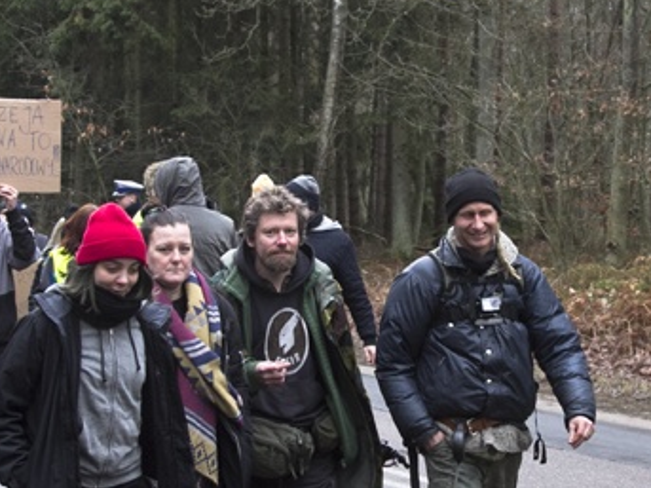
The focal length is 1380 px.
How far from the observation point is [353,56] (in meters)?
28.8

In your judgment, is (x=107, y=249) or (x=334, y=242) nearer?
(x=107, y=249)

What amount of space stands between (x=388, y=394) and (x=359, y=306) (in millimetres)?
3210

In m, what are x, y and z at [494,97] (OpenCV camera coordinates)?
(3.04, -2.62, 24.80)

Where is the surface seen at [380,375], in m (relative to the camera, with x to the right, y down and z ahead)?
(0.22, 0.52, 5.49)

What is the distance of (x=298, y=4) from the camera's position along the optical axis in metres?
29.2

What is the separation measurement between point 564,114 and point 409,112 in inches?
223

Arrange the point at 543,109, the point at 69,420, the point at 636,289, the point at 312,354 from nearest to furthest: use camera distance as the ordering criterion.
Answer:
the point at 69,420 < the point at 312,354 < the point at 636,289 < the point at 543,109

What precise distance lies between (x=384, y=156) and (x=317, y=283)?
28.9 m

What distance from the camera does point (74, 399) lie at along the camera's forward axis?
485 centimetres

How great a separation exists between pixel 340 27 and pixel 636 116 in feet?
19.4

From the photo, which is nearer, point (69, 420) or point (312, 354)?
point (69, 420)

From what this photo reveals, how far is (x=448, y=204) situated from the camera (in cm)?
559

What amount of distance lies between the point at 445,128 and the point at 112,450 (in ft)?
72.0

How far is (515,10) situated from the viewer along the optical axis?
86.6 ft

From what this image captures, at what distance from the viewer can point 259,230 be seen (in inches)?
230

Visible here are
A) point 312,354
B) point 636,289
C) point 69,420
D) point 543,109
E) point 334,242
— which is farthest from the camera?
point 543,109

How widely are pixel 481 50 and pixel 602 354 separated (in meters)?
9.46

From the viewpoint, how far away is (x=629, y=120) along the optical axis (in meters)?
27.4

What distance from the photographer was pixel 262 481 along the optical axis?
5896 mm

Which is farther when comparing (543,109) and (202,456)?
(543,109)

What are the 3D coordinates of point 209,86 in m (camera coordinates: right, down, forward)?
(-2.44, -3.33, 29.41)

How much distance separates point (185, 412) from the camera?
520cm
